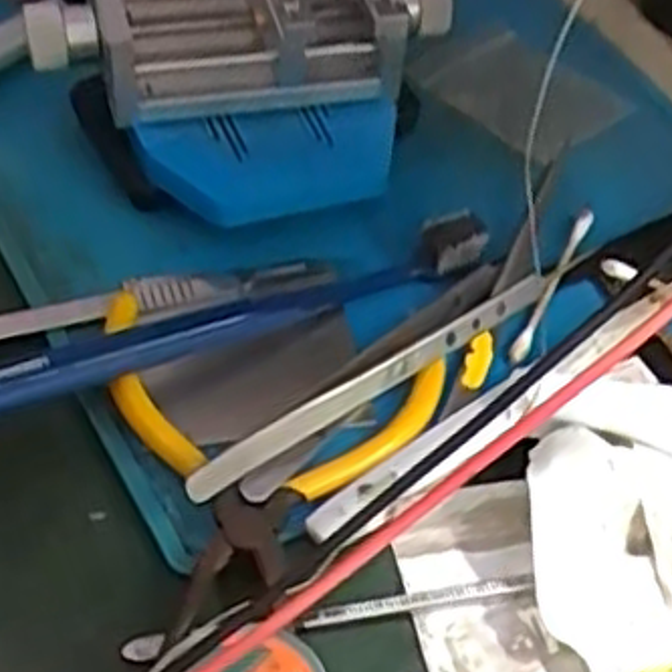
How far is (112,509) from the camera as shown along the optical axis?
32.1cm

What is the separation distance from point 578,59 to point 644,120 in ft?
0.148

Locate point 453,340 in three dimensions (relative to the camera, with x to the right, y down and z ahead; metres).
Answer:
(0.035, 0.001, 0.346)

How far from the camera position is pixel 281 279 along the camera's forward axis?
37.6 centimetres

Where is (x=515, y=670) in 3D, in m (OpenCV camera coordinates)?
(0.047, 0.088, 0.295)

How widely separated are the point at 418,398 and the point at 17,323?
4.94 inches

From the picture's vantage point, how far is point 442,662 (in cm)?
29.4

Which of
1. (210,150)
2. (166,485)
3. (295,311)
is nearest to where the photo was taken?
(166,485)

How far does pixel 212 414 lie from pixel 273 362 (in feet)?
0.083

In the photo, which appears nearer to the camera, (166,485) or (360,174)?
(166,485)

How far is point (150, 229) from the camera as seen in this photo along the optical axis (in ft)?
1.348

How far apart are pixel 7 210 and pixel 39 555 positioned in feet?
0.506

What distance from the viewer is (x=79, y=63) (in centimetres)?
39.9

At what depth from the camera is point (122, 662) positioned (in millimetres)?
288

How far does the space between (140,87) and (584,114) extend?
0.159m

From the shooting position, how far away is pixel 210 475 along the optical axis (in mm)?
307

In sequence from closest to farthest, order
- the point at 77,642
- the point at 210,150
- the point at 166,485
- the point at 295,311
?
the point at 77,642, the point at 166,485, the point at 295,311, the point at 210,150

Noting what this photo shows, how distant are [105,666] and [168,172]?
0.565 feet

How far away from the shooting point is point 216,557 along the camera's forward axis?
0.979ft

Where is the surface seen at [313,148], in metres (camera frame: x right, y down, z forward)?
(-0.007, -0.062, 0.391)

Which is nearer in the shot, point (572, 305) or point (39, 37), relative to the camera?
point (572, 305)

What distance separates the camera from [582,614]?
30.2 centimetres

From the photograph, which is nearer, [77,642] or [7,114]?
[77,642]
